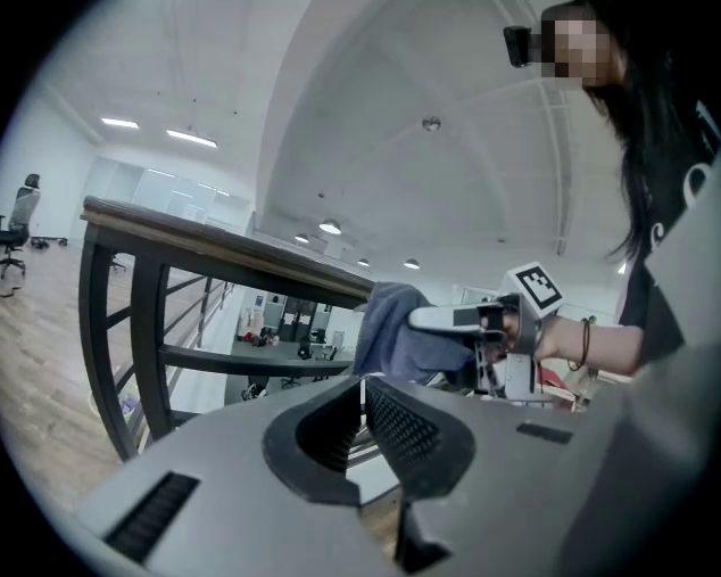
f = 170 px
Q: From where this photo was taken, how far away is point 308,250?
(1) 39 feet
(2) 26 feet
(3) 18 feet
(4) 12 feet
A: 2
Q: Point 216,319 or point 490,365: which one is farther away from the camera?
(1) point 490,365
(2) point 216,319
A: 2
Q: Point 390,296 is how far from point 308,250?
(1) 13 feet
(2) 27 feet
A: 2
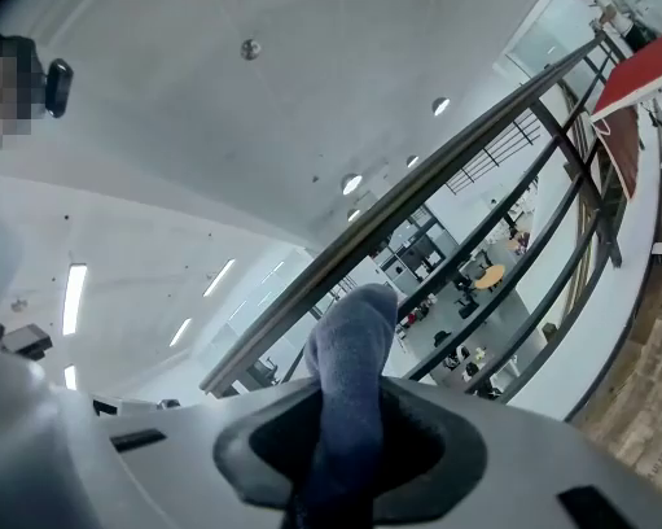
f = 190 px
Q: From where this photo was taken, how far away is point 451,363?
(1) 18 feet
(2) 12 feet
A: 2
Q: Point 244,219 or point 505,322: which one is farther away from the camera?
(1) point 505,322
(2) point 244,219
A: 1
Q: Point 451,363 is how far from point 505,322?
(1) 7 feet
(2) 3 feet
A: 1
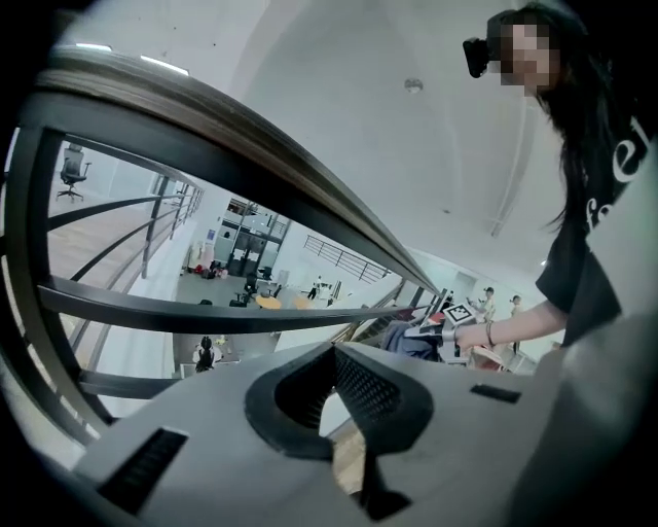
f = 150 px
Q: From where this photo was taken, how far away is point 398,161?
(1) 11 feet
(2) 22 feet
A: 1
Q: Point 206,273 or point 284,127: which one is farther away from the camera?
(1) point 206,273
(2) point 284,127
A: 1
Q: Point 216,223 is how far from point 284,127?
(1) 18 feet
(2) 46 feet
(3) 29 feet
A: 1
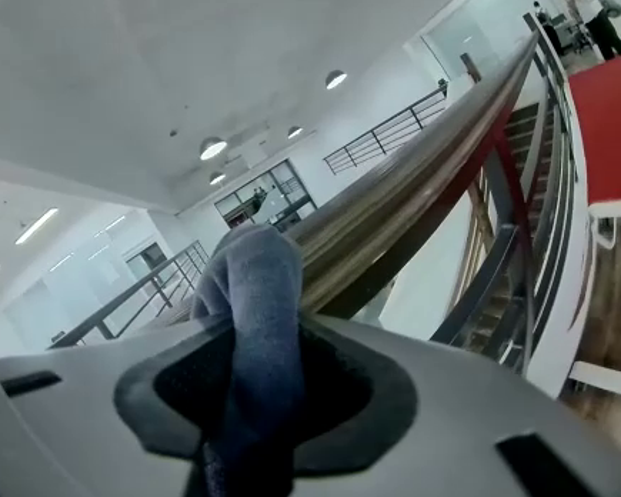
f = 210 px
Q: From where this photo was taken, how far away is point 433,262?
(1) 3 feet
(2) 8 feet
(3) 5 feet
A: 2
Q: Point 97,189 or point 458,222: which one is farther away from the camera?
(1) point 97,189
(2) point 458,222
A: 2
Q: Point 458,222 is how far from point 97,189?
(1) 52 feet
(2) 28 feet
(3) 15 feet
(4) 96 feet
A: 3
